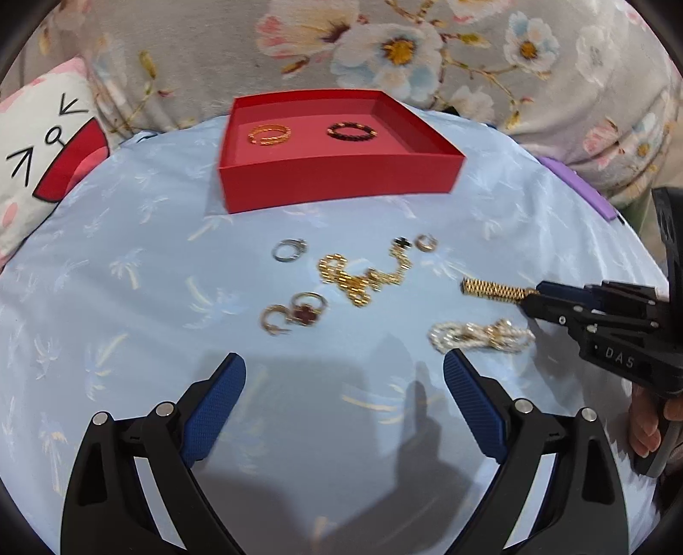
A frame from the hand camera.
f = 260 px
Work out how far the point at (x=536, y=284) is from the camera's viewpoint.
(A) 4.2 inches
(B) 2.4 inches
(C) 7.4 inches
(C)
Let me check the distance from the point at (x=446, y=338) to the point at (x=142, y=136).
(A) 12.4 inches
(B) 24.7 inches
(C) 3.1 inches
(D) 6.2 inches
(B)
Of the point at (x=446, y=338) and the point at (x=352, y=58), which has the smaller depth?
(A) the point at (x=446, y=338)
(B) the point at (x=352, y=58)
(A)
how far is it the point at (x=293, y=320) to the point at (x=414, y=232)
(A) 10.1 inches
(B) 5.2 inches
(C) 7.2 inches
(B)
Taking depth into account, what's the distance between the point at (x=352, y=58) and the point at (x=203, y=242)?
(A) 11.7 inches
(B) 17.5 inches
(B)
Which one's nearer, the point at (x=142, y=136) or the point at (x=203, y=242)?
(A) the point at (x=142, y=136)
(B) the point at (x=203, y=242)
(B)
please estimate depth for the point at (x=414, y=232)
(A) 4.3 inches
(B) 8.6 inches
(B)
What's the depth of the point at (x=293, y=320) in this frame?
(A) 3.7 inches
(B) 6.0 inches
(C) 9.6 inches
(B)
